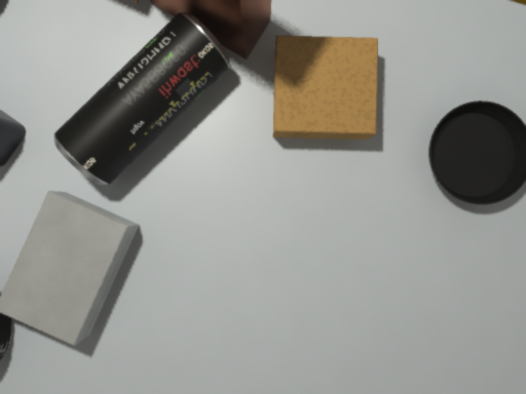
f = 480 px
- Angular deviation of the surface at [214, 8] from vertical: 0 deg
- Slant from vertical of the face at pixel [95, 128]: 89 deg
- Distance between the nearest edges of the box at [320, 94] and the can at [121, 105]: 3.4 centimeters
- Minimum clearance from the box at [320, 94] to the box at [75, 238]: 12.7 centimeters
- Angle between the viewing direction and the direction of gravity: 1 deg
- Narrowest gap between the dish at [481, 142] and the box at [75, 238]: 23.0 centimeters
